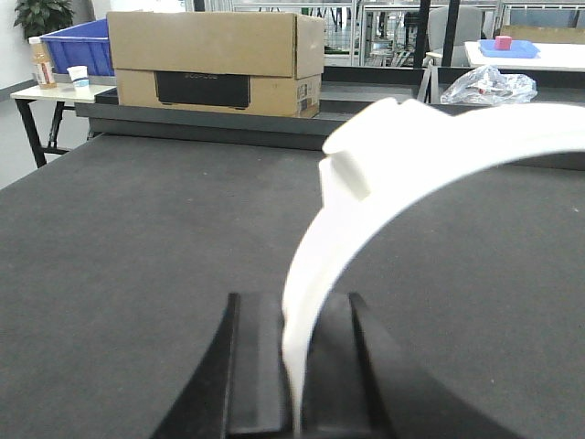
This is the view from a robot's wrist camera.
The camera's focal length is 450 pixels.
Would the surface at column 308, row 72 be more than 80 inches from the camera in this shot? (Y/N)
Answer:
N.
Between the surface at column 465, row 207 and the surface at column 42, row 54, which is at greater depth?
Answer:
The surface at column 42, row 54.
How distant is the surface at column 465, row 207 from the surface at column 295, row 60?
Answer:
19.0 inches.
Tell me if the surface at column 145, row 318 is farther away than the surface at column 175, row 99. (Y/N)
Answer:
N.
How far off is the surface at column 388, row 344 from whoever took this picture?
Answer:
3.5 inches.
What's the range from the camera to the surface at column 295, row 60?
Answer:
39.6 inches.
